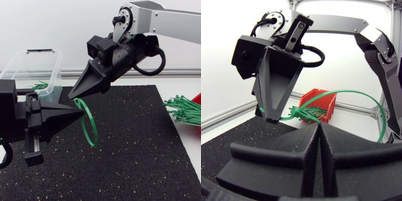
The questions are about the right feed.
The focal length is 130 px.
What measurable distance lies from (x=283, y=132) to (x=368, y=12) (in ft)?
2.749

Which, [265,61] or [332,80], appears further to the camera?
[332,80]

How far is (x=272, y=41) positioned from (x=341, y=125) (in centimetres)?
52.4

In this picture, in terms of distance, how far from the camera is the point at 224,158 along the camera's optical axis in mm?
317

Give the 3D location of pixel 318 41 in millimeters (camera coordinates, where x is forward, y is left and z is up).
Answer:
(777, -107, 398)

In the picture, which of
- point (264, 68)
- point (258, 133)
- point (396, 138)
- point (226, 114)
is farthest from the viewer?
point (226, 114)

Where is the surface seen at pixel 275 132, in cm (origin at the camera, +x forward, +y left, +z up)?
(50.4, 10.8, -13.0)

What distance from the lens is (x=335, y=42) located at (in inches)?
28.73

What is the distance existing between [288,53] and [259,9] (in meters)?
0.656

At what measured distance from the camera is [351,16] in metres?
0.629

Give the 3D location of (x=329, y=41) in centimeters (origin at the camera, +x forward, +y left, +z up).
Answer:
(74.5, -17.6, 38.3)

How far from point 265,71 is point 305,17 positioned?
0.075 meters

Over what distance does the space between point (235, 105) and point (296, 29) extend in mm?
616

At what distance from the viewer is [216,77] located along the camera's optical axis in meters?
0.481

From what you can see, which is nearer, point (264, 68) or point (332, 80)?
point (264, 68)

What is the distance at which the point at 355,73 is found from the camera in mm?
730

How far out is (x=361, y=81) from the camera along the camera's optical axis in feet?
2.382

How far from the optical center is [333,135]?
0.066 m

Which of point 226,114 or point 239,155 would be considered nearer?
point 239,155

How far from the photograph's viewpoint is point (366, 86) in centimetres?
72.0

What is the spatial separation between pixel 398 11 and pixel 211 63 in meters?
1.039

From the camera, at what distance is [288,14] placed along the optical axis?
0.657ft

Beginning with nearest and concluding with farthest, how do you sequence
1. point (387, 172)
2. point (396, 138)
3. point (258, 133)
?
point (387, 172) → point (396, 138) → point (258, 133)
